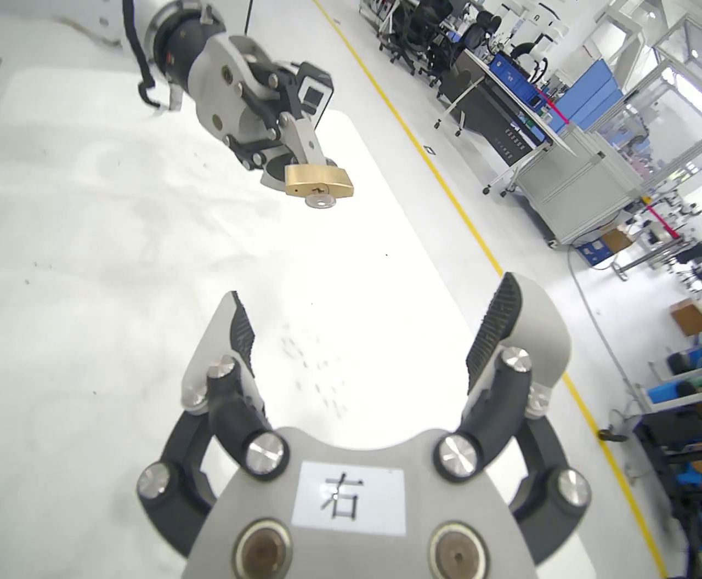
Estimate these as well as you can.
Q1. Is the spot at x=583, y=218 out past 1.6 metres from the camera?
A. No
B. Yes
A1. B.

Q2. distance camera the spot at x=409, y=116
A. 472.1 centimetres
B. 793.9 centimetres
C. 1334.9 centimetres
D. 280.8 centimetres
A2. D.

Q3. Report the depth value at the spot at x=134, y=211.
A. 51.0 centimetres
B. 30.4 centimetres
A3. B.

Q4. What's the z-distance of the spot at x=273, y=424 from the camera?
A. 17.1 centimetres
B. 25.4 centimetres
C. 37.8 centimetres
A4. B.

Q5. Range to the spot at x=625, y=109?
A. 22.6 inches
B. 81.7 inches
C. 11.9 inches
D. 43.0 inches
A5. B.

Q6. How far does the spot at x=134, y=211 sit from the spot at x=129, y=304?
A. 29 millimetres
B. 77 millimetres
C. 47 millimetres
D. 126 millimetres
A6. D.

